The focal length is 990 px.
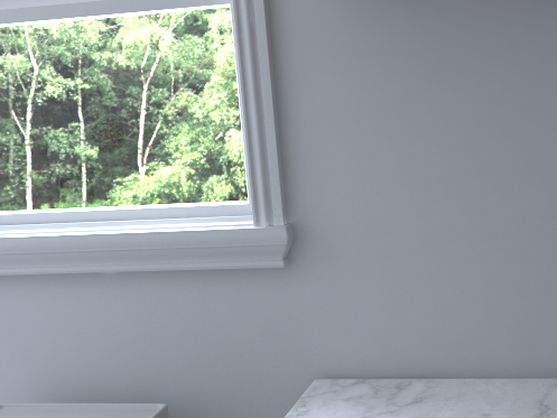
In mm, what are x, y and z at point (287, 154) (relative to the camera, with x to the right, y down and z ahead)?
(21, -124, 2256)

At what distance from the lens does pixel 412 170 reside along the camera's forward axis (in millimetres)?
2175

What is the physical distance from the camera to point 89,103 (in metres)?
14.5

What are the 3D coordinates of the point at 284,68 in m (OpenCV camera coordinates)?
(0.01, -0.31, 2.23)

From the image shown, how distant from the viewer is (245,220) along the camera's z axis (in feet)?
7.67

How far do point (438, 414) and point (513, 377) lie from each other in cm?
27

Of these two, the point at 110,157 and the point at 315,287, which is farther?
the point at 110,157

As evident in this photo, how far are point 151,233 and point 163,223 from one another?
0.07m

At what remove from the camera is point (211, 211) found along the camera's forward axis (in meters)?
2.38

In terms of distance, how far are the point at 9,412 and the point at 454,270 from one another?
111 centimetres

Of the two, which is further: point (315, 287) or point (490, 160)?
point (315, 287)

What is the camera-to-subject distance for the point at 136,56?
573 inches

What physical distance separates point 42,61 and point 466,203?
42.9 feet

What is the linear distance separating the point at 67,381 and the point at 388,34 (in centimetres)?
117

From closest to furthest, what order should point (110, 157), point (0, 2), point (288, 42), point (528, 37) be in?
point (528, 37)
point (288, 42)
point (0, 2)
point (110, 157)

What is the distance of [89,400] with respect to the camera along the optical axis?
8.26ft

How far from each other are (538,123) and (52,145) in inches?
510

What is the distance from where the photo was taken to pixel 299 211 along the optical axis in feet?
7.45

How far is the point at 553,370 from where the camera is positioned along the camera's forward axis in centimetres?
216

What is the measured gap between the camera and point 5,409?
247 centimetres

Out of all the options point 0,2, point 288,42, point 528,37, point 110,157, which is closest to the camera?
point 528,37

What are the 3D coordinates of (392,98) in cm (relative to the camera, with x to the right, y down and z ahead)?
(25, -24, 216)

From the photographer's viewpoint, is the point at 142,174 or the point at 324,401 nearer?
the point at 324,401
